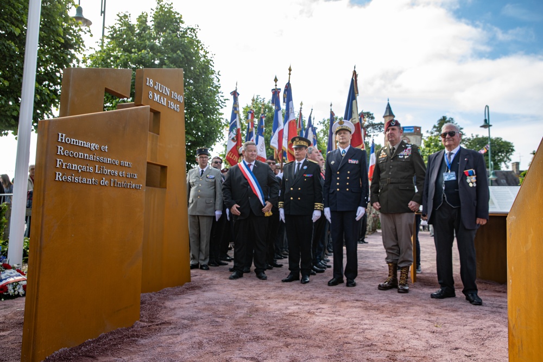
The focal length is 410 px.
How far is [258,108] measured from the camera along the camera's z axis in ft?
109

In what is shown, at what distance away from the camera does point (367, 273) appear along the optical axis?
21.4 feet

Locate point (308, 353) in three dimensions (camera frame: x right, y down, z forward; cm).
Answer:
(24, 112, 263)

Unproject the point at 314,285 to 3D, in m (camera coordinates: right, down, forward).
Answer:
(0.57, 1.37, 5.34)

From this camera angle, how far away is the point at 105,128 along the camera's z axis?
9.71 ft

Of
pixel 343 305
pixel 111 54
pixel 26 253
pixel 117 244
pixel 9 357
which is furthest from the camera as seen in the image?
pixel 111 54

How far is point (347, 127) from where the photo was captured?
18.4ft

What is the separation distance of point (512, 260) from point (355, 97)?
7.68m

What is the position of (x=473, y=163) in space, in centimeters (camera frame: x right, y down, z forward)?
(230, -20, 461)

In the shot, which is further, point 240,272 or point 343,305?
point 240,272

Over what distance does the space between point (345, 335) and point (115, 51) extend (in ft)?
48.3

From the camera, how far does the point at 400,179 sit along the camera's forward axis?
5.07 m

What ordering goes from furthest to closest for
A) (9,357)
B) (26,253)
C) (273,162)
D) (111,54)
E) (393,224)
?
(111,54) > (273,162) > (26,253) > (393,224) > (9,357)

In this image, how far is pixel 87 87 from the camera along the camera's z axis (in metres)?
3.85

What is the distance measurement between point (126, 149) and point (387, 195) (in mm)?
3245

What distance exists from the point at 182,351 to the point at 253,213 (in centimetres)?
336

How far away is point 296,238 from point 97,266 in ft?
10.8

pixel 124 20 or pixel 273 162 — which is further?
pixel 124 20

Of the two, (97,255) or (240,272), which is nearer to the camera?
(97,255)

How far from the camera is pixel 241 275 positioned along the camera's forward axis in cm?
582

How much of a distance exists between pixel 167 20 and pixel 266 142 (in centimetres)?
1569

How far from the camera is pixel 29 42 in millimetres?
5430

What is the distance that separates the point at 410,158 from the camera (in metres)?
5.09
